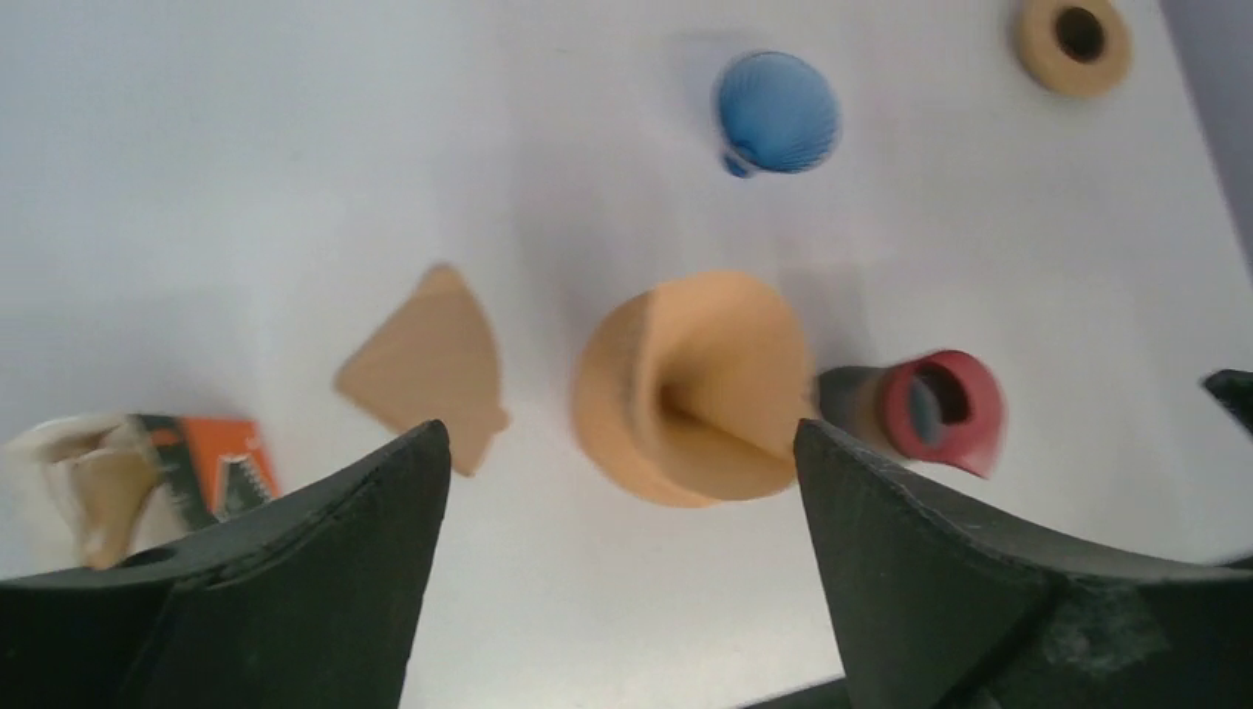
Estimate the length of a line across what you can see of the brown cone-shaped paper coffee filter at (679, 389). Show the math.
Physical size ≈ 12.2 cm
Opposite edges: (574, 389), (808, 389)
Apparent size = 808 - 574 = 234 px
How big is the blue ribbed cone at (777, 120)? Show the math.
Physical size ≈ 8.5 cm
Opposite edges: (777, 52), (777, 172)
Apparent size = 172 - 52 = 120 px
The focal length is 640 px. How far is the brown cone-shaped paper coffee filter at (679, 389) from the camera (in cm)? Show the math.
Depth = focal length · physical size / apparent size = 640 · 12.2 / 234 = 33.4 cm
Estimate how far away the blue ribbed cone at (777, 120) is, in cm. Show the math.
Depth = focal length · physical size / apparent size = 640 · 8.5 / 120 = 45.3 cm
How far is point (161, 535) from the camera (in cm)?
32.0
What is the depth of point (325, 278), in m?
0.45
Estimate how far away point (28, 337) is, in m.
0.41
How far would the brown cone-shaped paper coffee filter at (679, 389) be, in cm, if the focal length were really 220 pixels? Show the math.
Depth = focal length · physical size / apparent size = 220 · 12.2 / 234 = 11.5 cm
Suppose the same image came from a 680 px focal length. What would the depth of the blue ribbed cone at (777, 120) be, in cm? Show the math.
Depth = focal length · physical size / apparent size = 680 · 8.5 / 120 = 48.2 cm
